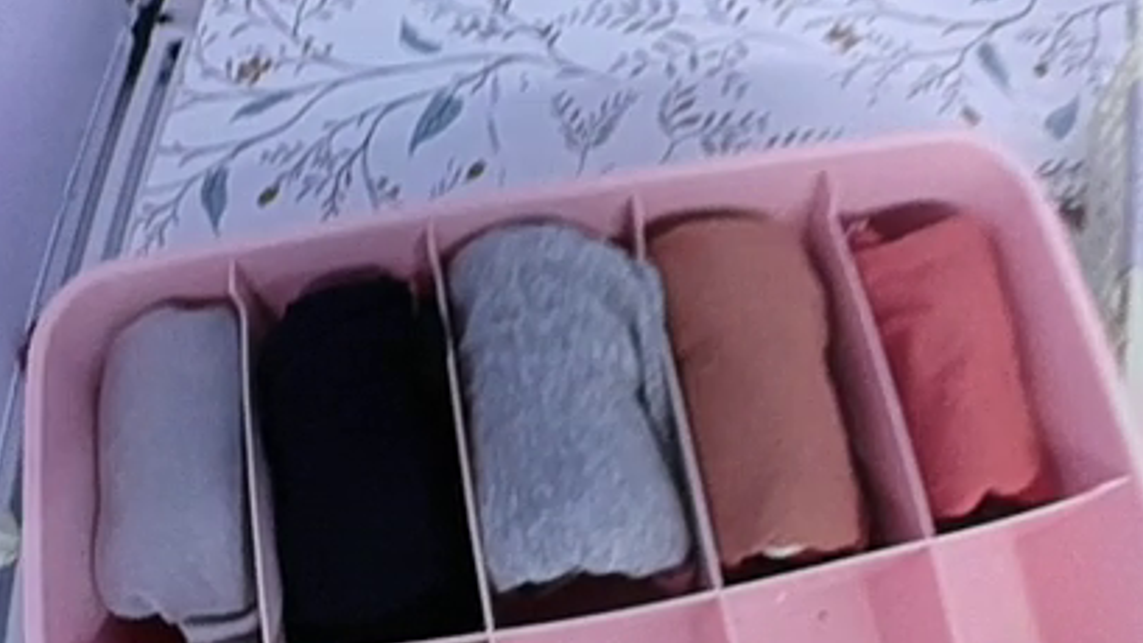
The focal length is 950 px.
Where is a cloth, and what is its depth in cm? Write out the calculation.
Location: (560, 317)
Edge pixels: (548, 224), (588, 571)
Apparent span = sqrt((588 - 548)^2 + (571 - 224)^2) = 349 px
Physical span: about 9.6 cm
Distance = focal length * physical span / apparent span = 950 * 9.6 / 349 = 26.1 cm
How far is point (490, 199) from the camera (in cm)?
27.2
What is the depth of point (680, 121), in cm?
38.4
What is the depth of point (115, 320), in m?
0.267
